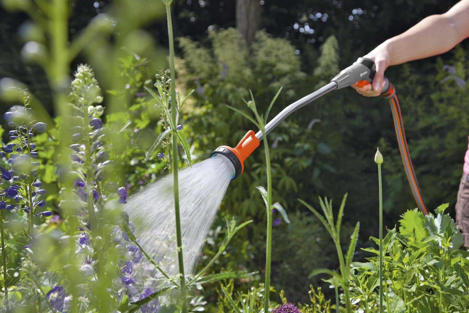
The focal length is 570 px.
the watering wand distance from viewpoint: 1.80 metres
measured depth of the grey spray gun handle at pixel (x=358, y=74): 1.86 metres
